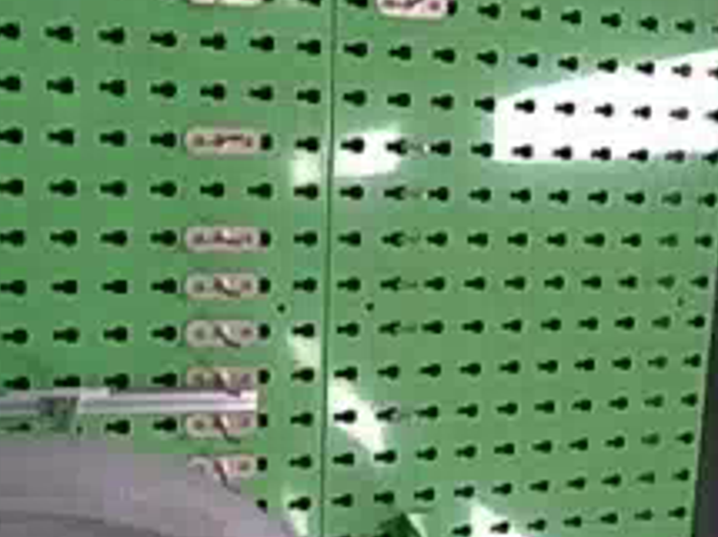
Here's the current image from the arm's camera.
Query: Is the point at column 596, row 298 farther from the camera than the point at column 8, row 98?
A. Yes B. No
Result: A
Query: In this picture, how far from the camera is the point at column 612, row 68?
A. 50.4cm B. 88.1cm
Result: B
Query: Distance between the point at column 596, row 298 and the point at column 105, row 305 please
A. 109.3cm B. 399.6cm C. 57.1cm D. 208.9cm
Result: C
